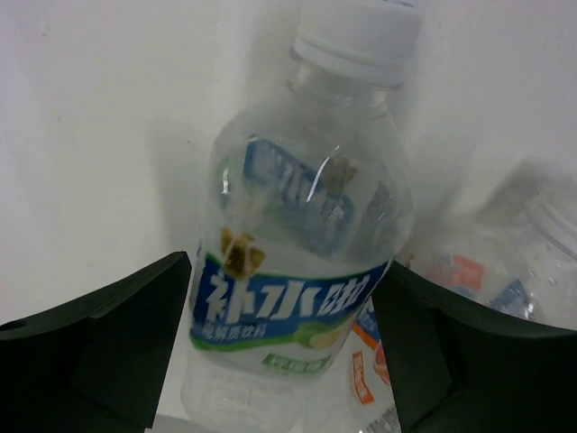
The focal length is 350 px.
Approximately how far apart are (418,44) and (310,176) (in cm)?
6.2

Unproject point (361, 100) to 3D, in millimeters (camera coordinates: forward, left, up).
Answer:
(129, -25, 42)

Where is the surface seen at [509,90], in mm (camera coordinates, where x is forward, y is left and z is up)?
(123, -77, 44)

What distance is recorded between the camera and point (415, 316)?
9.5 centimetres

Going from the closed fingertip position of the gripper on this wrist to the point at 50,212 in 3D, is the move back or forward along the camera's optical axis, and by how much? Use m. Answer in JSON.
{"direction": "forward", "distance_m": 0.039}

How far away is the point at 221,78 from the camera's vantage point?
0.134 m

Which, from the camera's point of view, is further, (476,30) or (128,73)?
(128,73)

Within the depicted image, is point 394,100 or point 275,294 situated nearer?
point 275,294

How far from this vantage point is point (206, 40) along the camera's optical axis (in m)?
0.127

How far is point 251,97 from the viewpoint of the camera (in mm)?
137

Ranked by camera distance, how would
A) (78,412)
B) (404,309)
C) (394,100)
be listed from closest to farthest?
(78,412) < (404,309) < (394,100)

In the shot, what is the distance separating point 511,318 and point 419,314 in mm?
21

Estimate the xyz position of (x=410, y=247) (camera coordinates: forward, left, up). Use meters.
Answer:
(0.166, -0.056, -0.014)

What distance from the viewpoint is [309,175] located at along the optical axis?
103mm

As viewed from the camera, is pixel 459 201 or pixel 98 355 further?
pixel 459 201

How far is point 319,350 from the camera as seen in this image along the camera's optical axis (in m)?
0.124

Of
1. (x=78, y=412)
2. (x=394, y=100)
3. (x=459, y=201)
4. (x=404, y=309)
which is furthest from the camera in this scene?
(x=459, y=201)

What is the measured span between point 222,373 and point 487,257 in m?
0.122

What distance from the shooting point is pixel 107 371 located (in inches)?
3.37

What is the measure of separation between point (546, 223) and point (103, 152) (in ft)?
0.656

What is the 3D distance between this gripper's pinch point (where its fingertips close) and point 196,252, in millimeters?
61

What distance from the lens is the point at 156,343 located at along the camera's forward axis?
115mm

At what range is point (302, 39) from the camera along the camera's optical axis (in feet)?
0.400

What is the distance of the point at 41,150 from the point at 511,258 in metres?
0.221

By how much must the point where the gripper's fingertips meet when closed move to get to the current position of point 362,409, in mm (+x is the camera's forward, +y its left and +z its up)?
(2, -37, -64)

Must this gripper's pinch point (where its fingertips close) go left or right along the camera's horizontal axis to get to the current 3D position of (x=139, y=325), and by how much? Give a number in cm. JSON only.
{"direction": "left", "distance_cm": 3.8}

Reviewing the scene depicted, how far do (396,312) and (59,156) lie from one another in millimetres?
164
